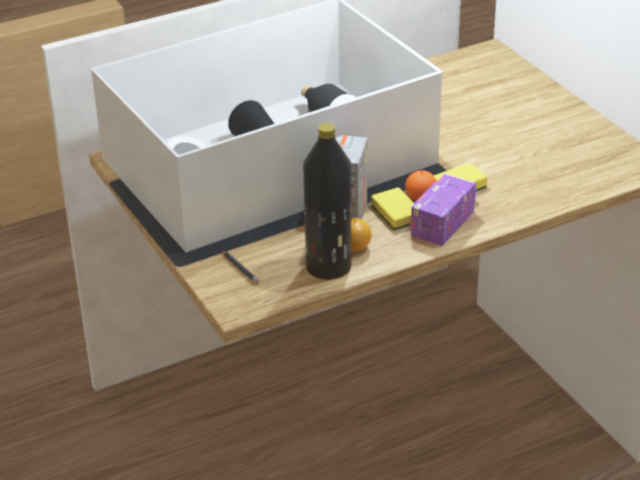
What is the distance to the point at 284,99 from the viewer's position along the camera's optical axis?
3.163 meters

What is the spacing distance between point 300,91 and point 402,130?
0.407 metres

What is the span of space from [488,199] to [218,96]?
2.141 feet

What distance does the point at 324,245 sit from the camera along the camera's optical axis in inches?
101.76

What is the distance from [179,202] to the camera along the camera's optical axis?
2649 mm

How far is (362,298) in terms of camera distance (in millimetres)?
3934

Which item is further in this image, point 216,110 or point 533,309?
point 533,309

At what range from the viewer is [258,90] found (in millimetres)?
3111

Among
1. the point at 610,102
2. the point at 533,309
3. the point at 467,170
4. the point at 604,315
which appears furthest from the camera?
the point at 533,309

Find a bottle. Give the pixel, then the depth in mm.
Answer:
(327, 207), 2534 mm

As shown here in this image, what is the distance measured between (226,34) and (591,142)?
0.823 meters

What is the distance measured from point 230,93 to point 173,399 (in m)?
0.928

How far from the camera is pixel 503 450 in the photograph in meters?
3.437

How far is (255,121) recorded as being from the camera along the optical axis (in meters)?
2.946

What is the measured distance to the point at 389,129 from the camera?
2829 mm

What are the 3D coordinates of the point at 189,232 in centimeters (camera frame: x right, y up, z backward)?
(-25.3, 1.5, -268.8)

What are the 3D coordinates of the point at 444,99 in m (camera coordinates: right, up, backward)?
(0.284, 0.321, -3.169)

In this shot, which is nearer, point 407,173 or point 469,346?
point 407,173
